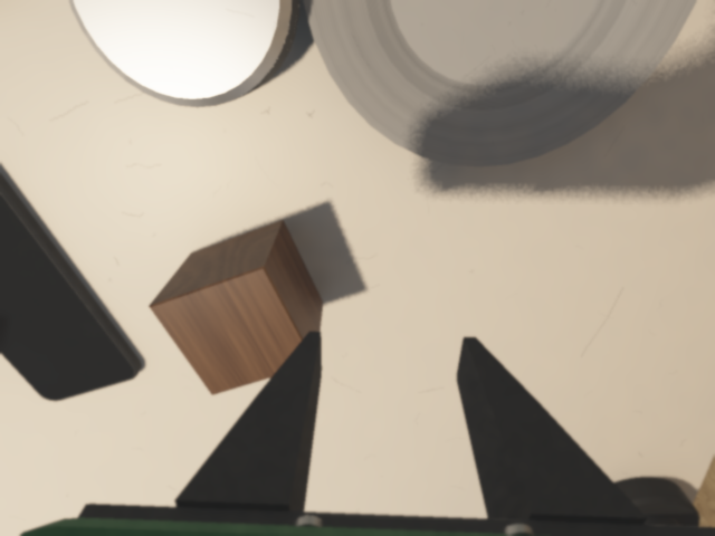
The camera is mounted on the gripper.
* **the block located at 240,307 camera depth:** 191 mm.
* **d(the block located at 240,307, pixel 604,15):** 206 mm.
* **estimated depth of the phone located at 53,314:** 251 mm.
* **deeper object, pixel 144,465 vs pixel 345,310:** Pixel 144,465.
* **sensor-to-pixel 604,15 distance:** 184 mm.
